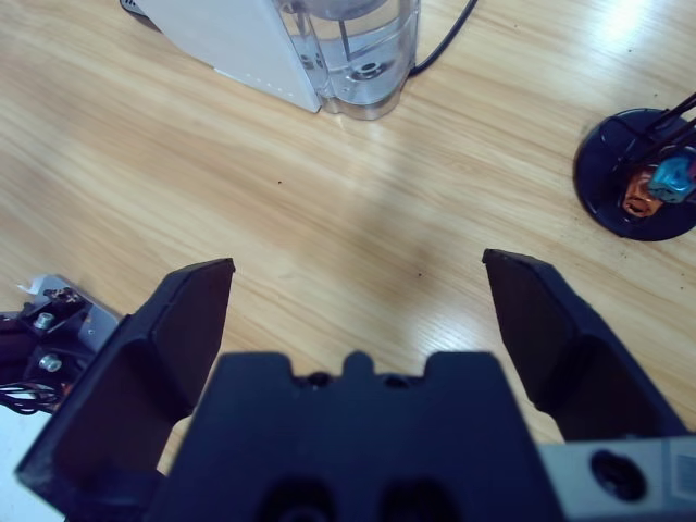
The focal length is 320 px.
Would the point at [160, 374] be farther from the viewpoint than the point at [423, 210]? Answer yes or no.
No.
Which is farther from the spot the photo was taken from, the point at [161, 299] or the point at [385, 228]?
The point at [385, 228], it's more distant.
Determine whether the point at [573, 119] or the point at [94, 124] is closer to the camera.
The nearer one is the point at [573, 119].
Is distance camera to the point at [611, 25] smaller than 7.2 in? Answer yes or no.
No.
